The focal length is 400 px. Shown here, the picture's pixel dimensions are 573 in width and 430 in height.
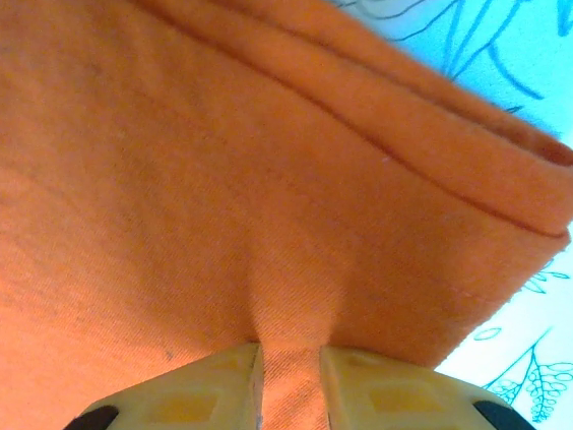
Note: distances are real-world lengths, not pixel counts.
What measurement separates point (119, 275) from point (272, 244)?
0.130 feet

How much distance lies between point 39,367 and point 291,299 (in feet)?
0.273

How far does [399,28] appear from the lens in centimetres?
6.0

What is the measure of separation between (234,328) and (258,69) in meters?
0.055

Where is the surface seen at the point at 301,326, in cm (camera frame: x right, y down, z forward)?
(0.3, 2.4, 8.4)

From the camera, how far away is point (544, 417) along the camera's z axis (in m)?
0.089

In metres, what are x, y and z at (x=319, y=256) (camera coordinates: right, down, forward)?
(0.006, 0.008, 0.078)

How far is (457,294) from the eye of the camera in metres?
0.074

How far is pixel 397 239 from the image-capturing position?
7.2 cm

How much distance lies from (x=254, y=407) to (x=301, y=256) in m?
0.029

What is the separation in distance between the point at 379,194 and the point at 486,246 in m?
0.021

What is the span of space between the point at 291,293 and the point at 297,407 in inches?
1.27

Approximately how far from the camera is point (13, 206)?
0.092m

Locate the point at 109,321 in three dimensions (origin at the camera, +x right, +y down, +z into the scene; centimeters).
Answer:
(-4.4, 2.7, 9.9)

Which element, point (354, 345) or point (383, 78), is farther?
point (354, 345)

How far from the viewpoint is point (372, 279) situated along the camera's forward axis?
0.250ft

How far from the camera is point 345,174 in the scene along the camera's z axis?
0.232ft

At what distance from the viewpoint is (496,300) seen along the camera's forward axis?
0.245 ft

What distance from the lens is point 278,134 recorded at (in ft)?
0.232
